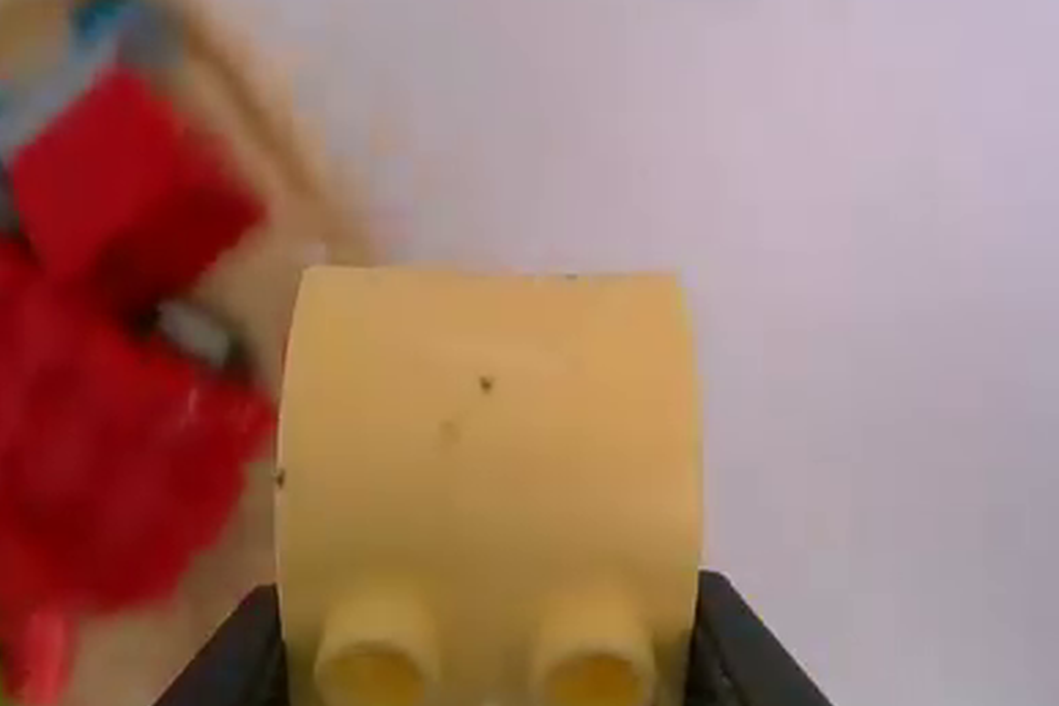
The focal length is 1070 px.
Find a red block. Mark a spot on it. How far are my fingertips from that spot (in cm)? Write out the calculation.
Where the fingertips would meet: pixel (486, 641), depth ≈ 9.5 cm
Red block: pixel (132, 203), depth ≈ 19.2 cm
Ahead = object depth - fingertip depth = 19.2 - 9.5 = 9.7 cm
Right of the fingertips ≈ -6.3 cm
Down from the fingertips ≈ -4.3 cm
Distance = √(ahead² + right² + down²) = √(9.7² + (-6.3)² + (-4.3)²) = 12.3 cm
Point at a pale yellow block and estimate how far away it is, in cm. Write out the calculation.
Position in the image: (491, 491)
Edge pixels: (277, 572), (693, 586)
Apparent span = √((693 - 277)² + (586 - 572)²) = 416 px
Physical span ≈ 3.1 cm
Depth = focal length · physical span / apparent span = 1070 · 3.1 / 416 = 8.0 cm
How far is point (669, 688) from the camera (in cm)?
8.1
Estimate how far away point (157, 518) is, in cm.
20.5
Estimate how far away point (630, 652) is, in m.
0.076
